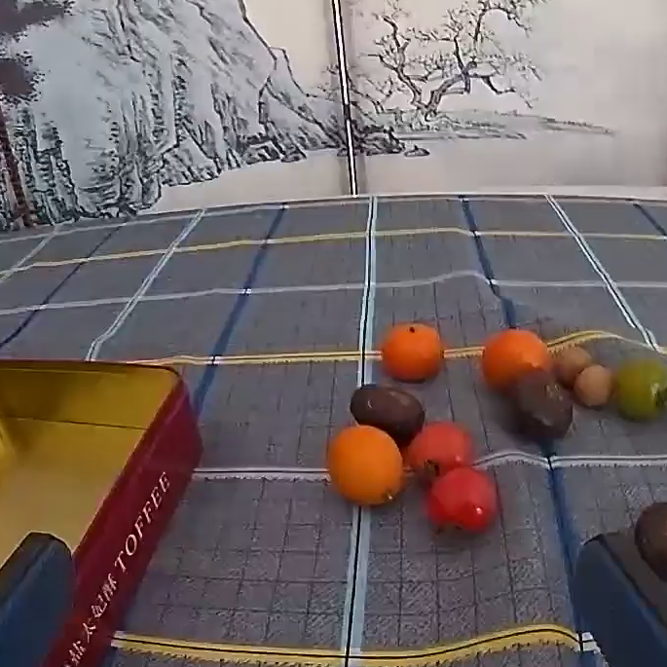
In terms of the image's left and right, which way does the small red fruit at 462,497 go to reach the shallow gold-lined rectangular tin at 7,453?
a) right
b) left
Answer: b)
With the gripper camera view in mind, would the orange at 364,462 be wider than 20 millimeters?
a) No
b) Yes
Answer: b)
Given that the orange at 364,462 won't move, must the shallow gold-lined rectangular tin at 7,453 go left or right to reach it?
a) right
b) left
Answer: a)
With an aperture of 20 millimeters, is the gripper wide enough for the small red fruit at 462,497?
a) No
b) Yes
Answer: a)
